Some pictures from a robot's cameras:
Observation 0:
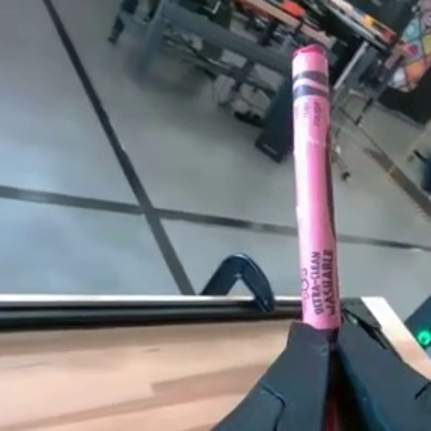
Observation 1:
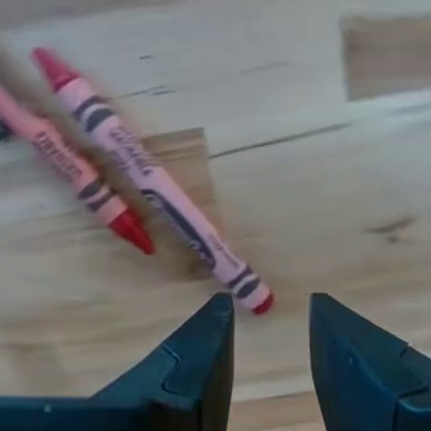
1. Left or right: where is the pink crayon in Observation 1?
left
